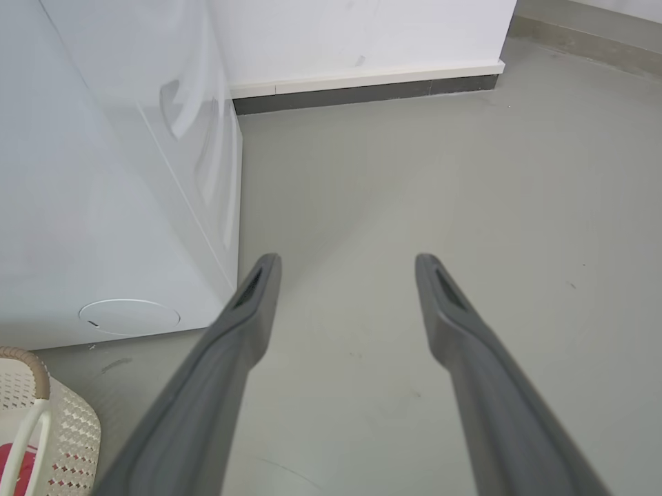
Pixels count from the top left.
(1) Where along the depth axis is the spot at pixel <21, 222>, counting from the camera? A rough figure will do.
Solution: 286 millimetres
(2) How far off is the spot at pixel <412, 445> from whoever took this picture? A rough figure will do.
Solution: 420 millimetres
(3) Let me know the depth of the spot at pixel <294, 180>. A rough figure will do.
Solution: 721 millimetres
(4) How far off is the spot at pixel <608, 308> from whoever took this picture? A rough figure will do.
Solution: 510 millimetres
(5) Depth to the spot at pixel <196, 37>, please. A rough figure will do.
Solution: 511 millimetres
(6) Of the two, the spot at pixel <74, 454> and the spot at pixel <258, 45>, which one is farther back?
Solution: the spot at pixel <258, 45>
